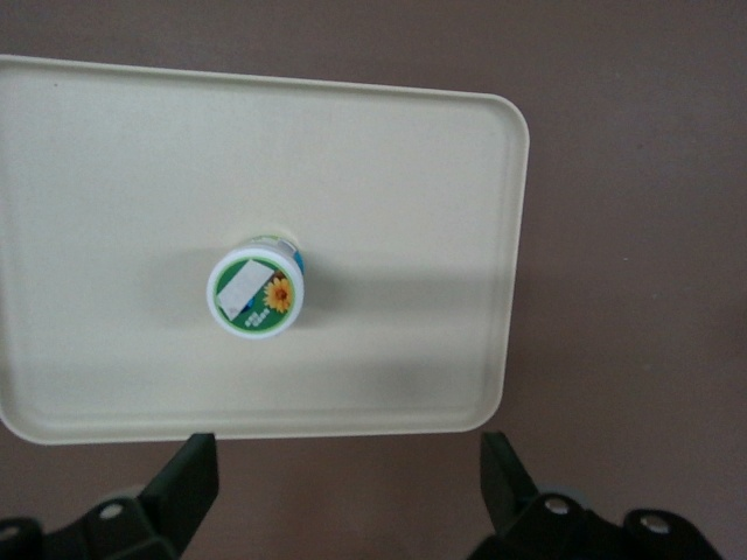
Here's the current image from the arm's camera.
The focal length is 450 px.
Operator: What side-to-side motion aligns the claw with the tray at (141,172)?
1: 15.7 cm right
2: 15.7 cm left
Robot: 2
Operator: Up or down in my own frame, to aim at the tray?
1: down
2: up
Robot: 2
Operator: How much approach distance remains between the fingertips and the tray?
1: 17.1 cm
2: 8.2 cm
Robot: 1
